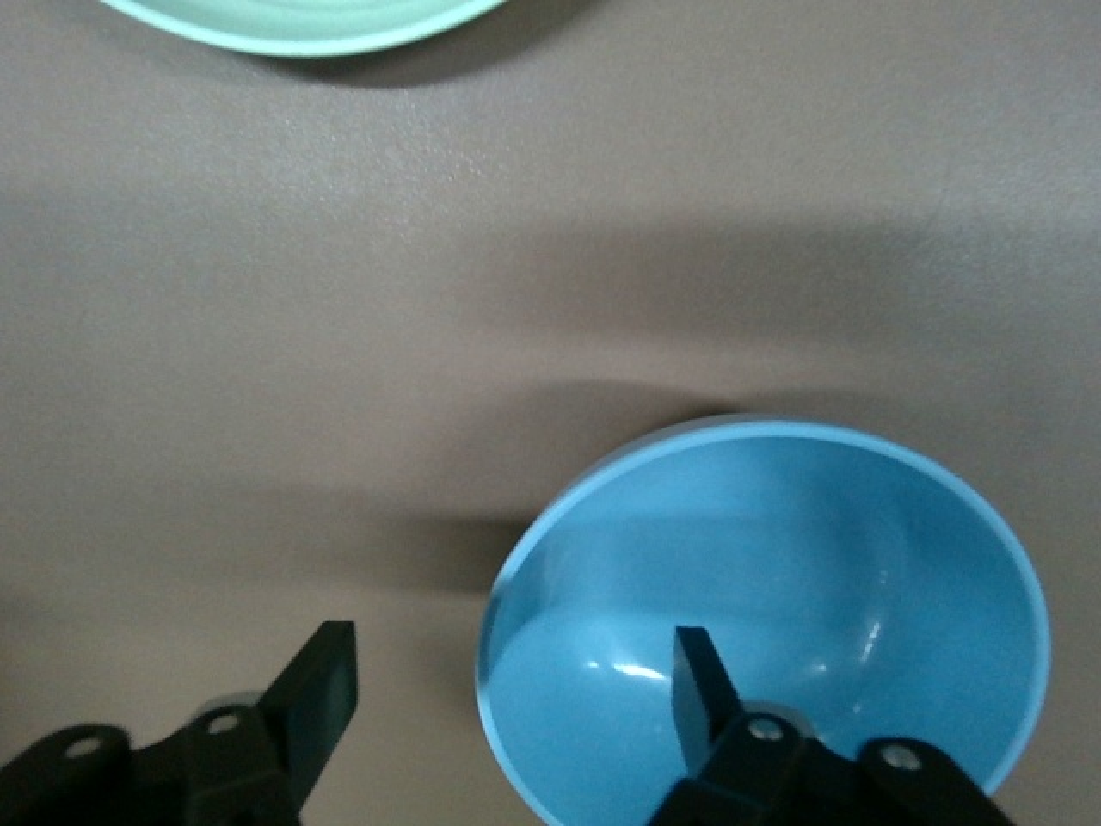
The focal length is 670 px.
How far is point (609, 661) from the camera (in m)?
0.210
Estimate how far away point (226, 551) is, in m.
0.218
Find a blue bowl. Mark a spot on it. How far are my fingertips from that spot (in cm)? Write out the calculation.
Where the fingertips would meet: pixel (514, 672), depth: about 16.4 cm
Blue bowl: pixel (792, 584), depth: about 20.7 cm
Forward = object depth - fingertip depth = 20.7 - 16.4 = 4.3 cm
Right of the fingertips: about 8.4 cm
Down from the fingertips: about -1.1 cm
Straight-line distance = sqrt(forward^2 + right^2 + down^2) = sqrt(4.3^2 + 8.4^2 + (-1.1)^2) = 9.5 cm
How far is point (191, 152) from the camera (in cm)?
18.1
